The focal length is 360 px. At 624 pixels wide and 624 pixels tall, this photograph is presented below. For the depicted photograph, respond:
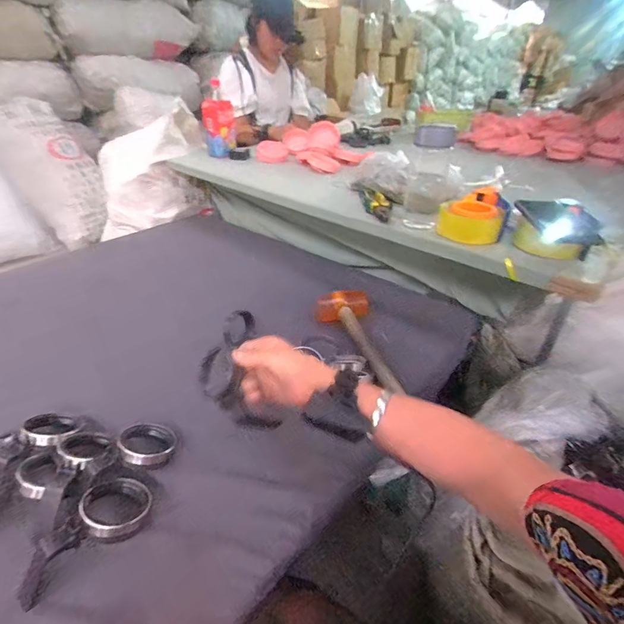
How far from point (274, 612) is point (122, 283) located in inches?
22.88

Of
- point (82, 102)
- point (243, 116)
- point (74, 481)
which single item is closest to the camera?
point (74, 481)

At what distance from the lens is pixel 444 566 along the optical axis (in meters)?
0.461

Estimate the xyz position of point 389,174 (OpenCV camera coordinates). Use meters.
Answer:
(0.167, -0.296, 0.773)

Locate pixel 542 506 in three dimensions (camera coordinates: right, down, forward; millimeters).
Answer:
(176, 148, 275)

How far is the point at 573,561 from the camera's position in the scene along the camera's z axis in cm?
24.8

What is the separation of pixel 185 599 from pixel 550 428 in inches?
19.46

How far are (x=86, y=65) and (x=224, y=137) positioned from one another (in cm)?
177.7

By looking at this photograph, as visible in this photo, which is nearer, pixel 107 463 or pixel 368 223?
pixel 107 463

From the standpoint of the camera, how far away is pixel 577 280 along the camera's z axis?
51.9 centimetres

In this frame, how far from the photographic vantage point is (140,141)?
1190mm

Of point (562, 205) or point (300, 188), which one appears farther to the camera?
point (300, 188)

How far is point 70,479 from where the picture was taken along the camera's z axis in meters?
0.418

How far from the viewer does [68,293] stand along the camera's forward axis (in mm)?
687

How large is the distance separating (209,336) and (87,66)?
97.05 inches

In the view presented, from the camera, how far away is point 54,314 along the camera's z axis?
2.067ft

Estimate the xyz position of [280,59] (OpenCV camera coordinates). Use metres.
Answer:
(-0.139, -1.120, 1.596)

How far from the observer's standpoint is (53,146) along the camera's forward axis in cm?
187.0

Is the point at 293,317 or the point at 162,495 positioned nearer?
the point at 162,495

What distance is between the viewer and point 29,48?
6.694 feet

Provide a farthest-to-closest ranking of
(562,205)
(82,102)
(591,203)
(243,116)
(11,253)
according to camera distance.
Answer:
(82,102) → (11,253) → (243,116) → (591,203) → (562,205)

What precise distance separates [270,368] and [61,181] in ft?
6.656

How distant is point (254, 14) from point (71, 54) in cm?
150.5
